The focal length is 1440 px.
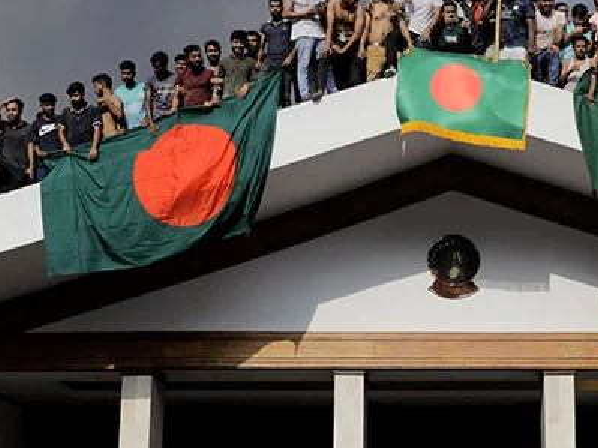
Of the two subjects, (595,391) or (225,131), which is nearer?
(225,131)

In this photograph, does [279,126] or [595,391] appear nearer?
[279,126]

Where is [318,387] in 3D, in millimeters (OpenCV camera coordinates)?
(230, 1925, 17054)

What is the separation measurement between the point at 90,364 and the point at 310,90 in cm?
374

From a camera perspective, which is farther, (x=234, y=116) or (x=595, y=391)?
(x=595, y=391)

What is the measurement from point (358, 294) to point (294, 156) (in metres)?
1.96

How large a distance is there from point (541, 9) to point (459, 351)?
394cm

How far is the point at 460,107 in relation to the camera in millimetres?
14145

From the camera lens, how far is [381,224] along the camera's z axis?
15545 mm

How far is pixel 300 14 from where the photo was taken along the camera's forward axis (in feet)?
49.2

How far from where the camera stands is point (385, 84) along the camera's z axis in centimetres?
1436

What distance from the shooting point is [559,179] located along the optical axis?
15094 millimetres

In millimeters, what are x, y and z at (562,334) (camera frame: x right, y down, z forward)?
(2782, 1168, 15068)

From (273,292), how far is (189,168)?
1.88 metres

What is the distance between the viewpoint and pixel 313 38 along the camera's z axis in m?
14.9

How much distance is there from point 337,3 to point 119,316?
4.03m

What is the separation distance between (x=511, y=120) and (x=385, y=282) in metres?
2.40

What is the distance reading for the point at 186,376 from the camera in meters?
16.2

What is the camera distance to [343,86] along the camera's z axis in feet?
49.0

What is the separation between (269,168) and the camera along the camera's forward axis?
14.2m

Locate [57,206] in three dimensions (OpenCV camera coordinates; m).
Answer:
(-2.31, -0.17, 14.31)
